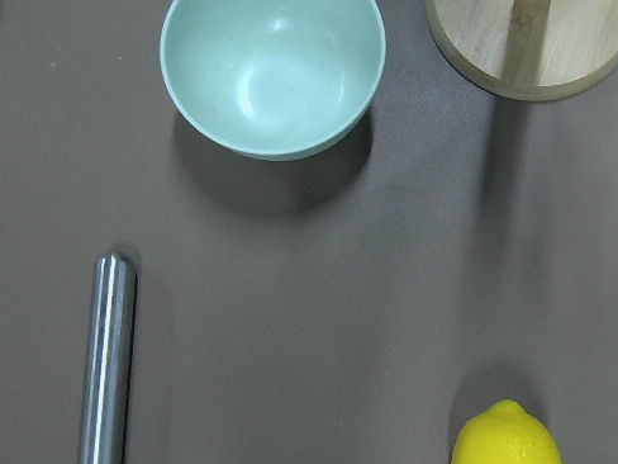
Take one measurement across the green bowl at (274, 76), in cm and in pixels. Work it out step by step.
True size ~ 12.6 cm
Opposite edges: (163, 79), (379, 79)
Size in pixels = 379 - 163 = 216 px
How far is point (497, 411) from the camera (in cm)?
33.5
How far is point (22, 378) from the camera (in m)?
0.378
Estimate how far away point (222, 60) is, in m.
0.386
